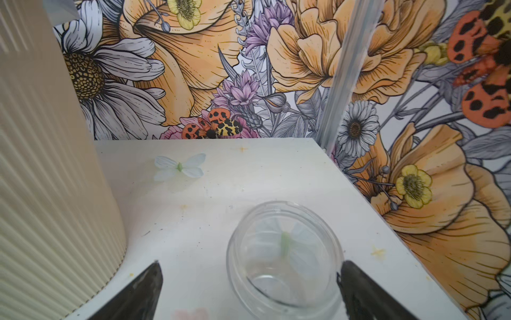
**Question:** How close are the fingertips to the ribbed cream bin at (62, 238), distance-wise in millimeters? Tell me briefly.
**Answer:** The ribbed cream bin is 155 mm away.

